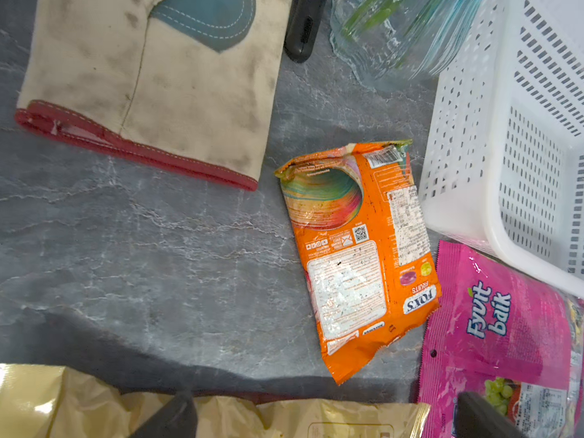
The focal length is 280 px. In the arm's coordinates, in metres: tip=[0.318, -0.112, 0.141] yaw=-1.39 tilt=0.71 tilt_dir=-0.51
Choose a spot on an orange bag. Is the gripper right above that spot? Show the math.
Orange bag: pixel (348, 189)
Spot straight below the gripper: (238, 330)
Offset right in the picture ≈ 0.075 m
Offset up in the picture ≈ 0.098 m
Picture right, in the arm's axes = (cos(yaw), sin(yaw)) = (cos(-1.39), sin(-1.39)) = (0.180, -0.984)
Picture up, in the arm's axes = (-sin(yaw), cos(yaw)) = (0.984, 0.180)
Move = offset right × picture right + offset up × picture up = 0.075 × (0.180, -0.984) + 0.098 × (0.984, 0.180) = (0.110, -0.056) m
Goal = tip + move = (0.318, -0.112) + (0.110, -0.056) = (0.428, -0.168) m
Distance to move = √(0.110² + (-0.056)²) = 0.123 m
Lined up (within 0.02 m)? 0.123 ≥ 0.02, so no
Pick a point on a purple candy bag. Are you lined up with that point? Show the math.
Purple candy bag: pixel (505, 331)
Spot straight below the gripper: (238, 330)
Offset right in the picture ≈ 0.269 m
Offset up in the picture ≈ -0.023 m
Picture right, in the arm's axes = (cos(yaw), sin(yaw)) = (cos(-1.39), sin(-1.39)) = (0.180, -0.984)
Picture up, in the arm's axes = (-sin(yaw), cos(yaw)) = (0.984, 0.180)
Move = offset right × picture right + offset up × picture up = 0.269 × (0.180, -0.984) + (-0.023) × (0.984, 0.180) = (0.026, -0.269) m
Goal = tip + move = (0.318, -0.112) + (0.026, -0.269) = (0.344, -0.381) m
Distance to move = √(0.026² + (-0.269)²) = 0.270 m
Lined up (within 0.02 m)? 0.270 ≥ 0.02, so no
